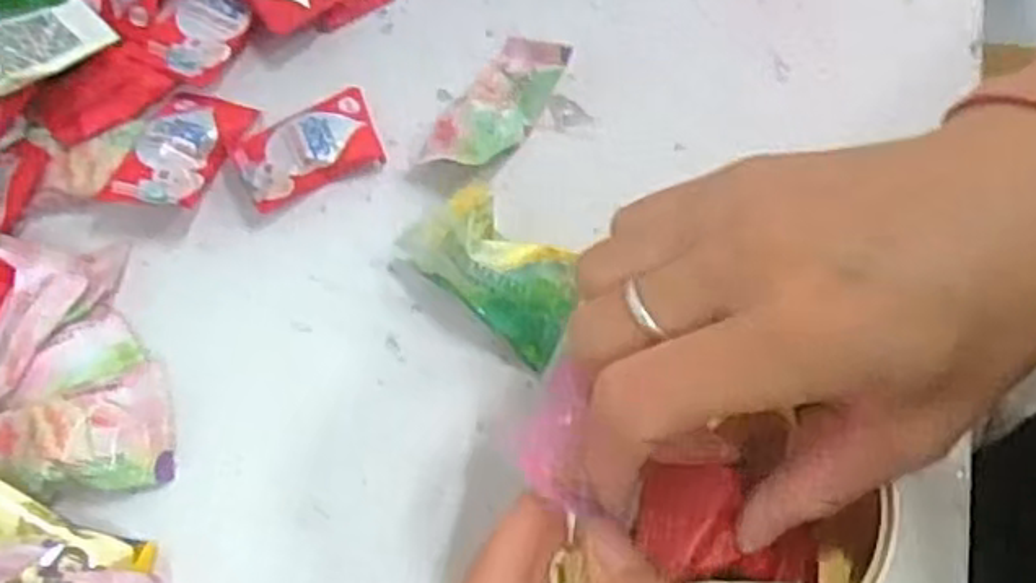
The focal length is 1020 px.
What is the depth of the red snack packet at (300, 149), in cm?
36.6
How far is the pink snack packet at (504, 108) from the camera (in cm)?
36.4
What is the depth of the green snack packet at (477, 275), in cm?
33.4
